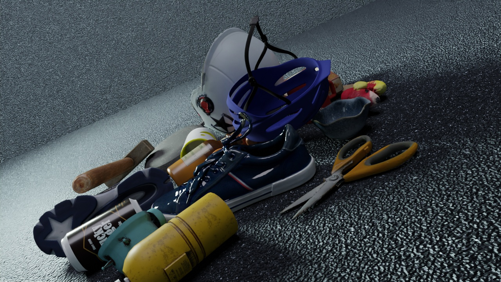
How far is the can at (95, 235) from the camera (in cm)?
60.2
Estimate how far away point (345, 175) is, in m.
0.540
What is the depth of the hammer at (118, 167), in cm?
81.9
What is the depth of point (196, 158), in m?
0.689
